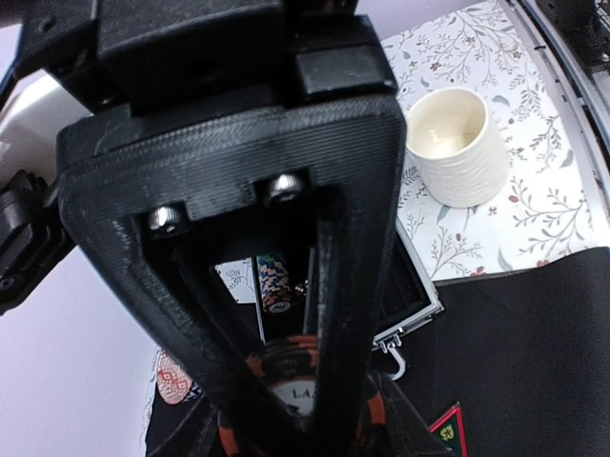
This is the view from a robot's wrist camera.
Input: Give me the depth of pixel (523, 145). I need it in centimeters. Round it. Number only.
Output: 29
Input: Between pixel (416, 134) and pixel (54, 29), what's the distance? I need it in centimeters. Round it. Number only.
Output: 31
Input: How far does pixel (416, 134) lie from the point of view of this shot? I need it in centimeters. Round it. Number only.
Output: 30
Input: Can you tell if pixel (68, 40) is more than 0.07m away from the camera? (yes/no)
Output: no
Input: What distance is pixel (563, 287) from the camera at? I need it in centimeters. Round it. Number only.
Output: 21
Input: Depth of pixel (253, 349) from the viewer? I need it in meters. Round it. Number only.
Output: 0.08
